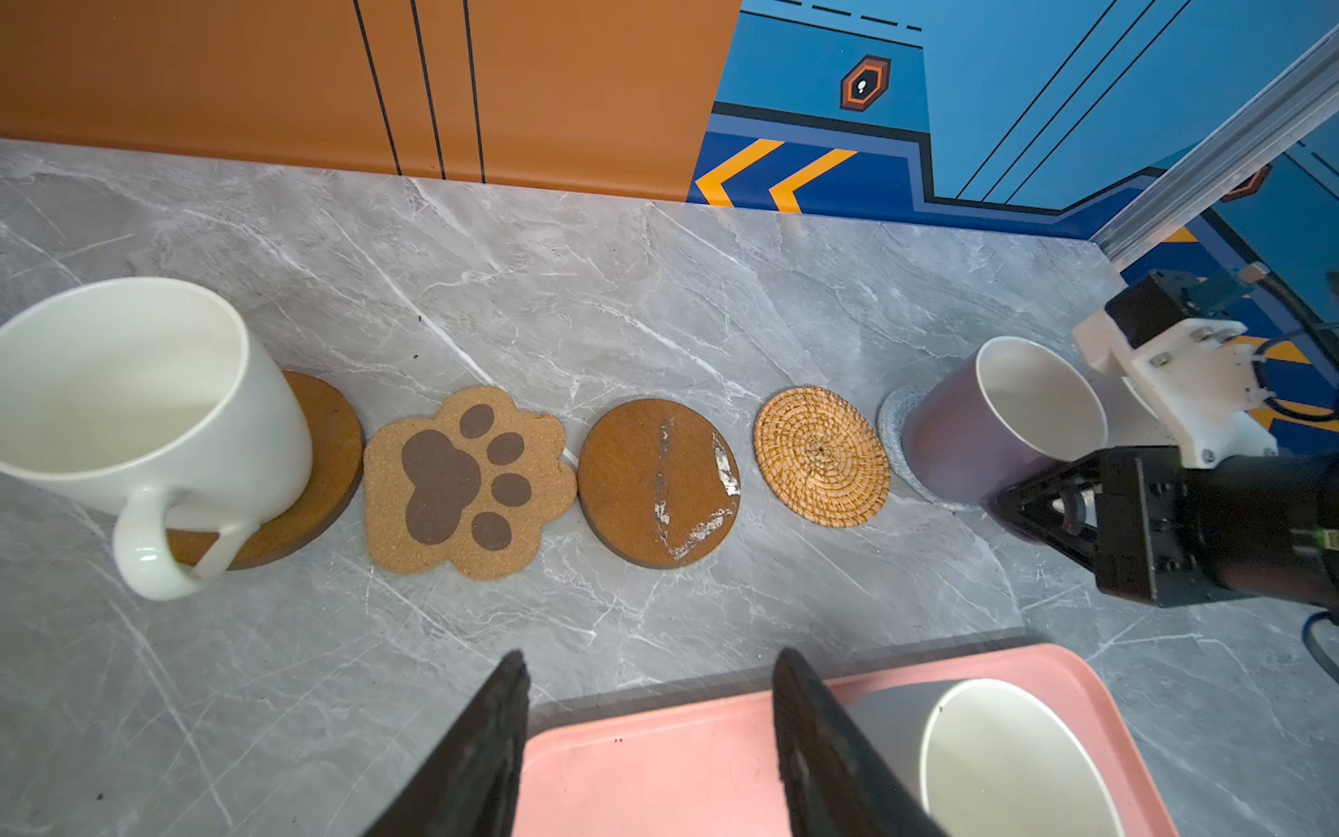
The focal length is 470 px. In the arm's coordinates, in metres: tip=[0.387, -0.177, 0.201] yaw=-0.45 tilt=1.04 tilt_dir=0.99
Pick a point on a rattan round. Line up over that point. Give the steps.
Rattan round: pixel (821, 455)
Where the gripper would land: (570, 710)
Error right in the image ≈ 0.173 m
Error up in the image ≈ 0.152 m
Image right, in the arm's axes = (cos(yaw), sin(yaw)) = (cos(-0.45), sin(-0.45)) = (0.900, -0.435)
Image up, in the arm's axes = (-sin(yaw), cos(yaw)) = (0.435, 0.900)
Move = error right × image right + error up × image up = 0.173 × (0.900, -0.435) + 0.152 × (0.435, 0.900) = (0.222, 0.062) m
New position = tip + move = (0.387, -0.177) + (0.222, 0.062) = (0.609, -0.115) m
Distance to move = √(0.222² + 0.062²) = 0.230 m
Lined up before the move (within 0.02 m)? 0.230 ≥ 0.02, so no
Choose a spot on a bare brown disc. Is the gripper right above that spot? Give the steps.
Bare brown disc: pixel (656, 482)
Where the gripper would land: (570, 710)
Error right in the image ≈ 0.045 m
Error up in the image ≈ 0.119 m
Image right, in the arm's axes = (cos(yaw), sin(yaw)) = (cos(-0.45), sin(-0.45)) = (0.900, -0.435)
Image up, in the arm's axes = (-sin(yaw), cos(yaw)) = (0.435, 0.900)
Move = error right × image right + error up × image up = 0.045 × (0.900, -0.435) + 0.119 × (0.435, 0.900) = (0.092, 0.088) m
New position = tip + move = (0.387, -0.177) + (0.092, 0.088) = (0.479, -0.089) m
Distance to move = √(0.092² + 0.088²) = 0.127 m
Lined up (within 0.02 m)? 0.127 ≥ 0.02, so no
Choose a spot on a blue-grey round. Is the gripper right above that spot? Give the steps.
Blue-grey round: pixel (893, 427)
Where the gripper would land: (570, 710)
Error right in the image ≈ 0.243 m
Error up in the image ≈ 0.183 m
Image right, in the arm's axes = (cos(yaw), sin(yaw)) = (cos(-0.45), sin(-0.45)) = (0.900, -0.435)
Image up, in the arm's axes = (-sin(yaw), cos(yaw)) = (0.435, 0.900)
Move = error right × image right + error up × image up = 0.243 × (0.900, -0.435) + 0.183 × (0.435, 0.900) = (0.298, 0.059) m
New position = tip + move = (0.387, -0.177) + (0.298, 0.059) = (0.685, -0.118) m
Distance to move = √(0.298² + 0.059²) = 0.304 m
Lined up (within 0.02 m)? 0.304 ≥ 0.02, so no
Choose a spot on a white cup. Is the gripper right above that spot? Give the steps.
White cup: pixel (131, 405)
Where the gripper would land: (570, 710)
Error right in the image ≈ -0.209 m
Error up in the image ≈ 0.109 m
Image right, in the arm's axes = (cos(yaw), sin(yaw)) = (cos(-0.45), sin(-0.45)) = (0.900, -0.435)
Image up, in the arm's axes = (-sin(yaw), cos(yaw)) = (0.435, 0.900)
Move = error right × image right + error up × image up = -0.209 × (0.900, -0.435) + 0.109 × (0.435, 0.900) = (-0.141, 0.189) m
New position = tip + move = (0.387, -0.177) + (-0.141, 0.189) = (0.246, 0.012) m
Distance to move = √((-0.141)² + 0.189²) = 0.236 m
Lined up (within 0.02 m)? 0.236 ≥ 0.02, so no
